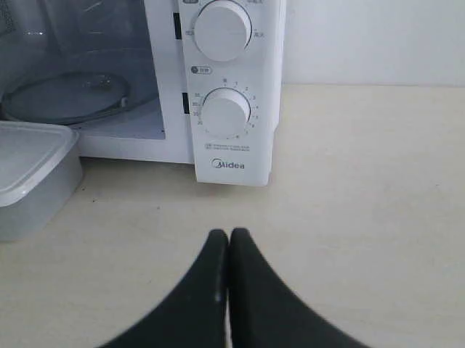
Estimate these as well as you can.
TCP lateral offset to the container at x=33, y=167 (metres; use signs: + is right) ... -0.190
the microwave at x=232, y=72 sideways correction (metres; positive means right) ... 0.004
TCP approach offset of the container (metres) ... 0.228
